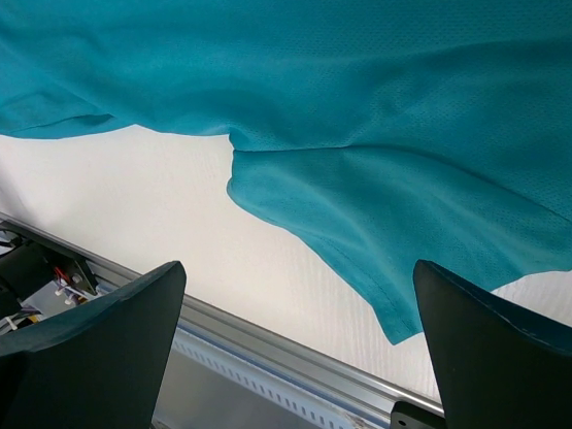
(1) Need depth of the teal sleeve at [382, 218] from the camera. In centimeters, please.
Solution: approximately 18.2 cm
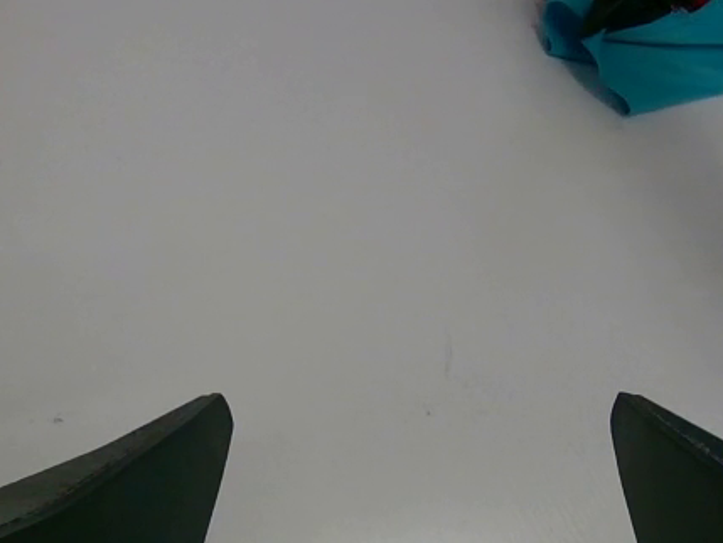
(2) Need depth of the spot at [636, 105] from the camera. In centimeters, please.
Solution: approximately 67.4 cm
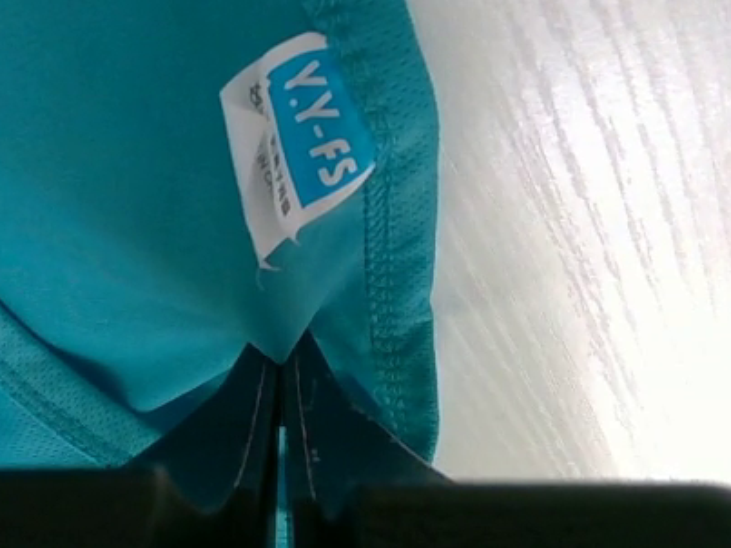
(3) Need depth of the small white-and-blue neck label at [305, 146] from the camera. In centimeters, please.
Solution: approximately 11.8 cm
